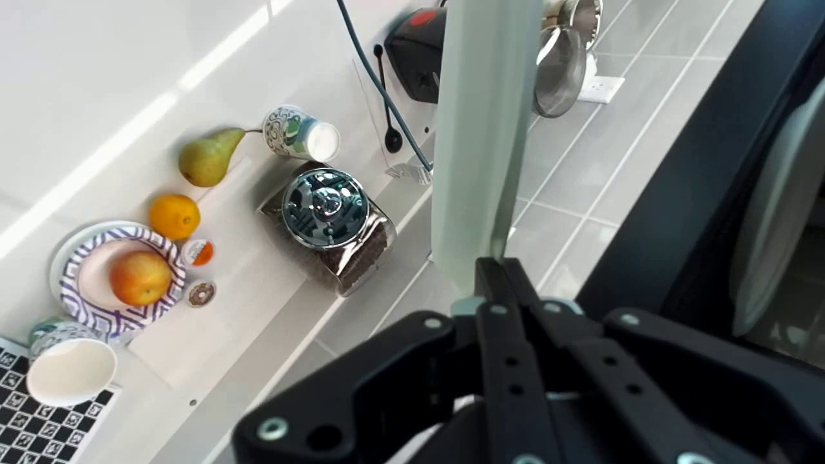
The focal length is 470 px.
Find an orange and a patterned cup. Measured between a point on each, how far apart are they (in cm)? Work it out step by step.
Orange: pixel (174, 216), depth ≈ 66.4 cm
Patterned cup: pixel (289, 132), depth ≈ 73.2 cm
Offset across the image ≈ 19.5 cm
Depth offset = 73.2 − 66.4 = 6.8 cm
Total distance = √(offset across the image² + depth offset²) = √(19.5² + 6.8²) = 20.7 cm
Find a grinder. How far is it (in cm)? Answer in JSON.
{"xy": [419, 62], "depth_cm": 85.2}
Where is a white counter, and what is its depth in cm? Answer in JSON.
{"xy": [97, 65], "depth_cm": 59.3}
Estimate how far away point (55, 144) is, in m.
0.587
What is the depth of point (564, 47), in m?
0.717
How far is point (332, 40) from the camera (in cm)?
80.9
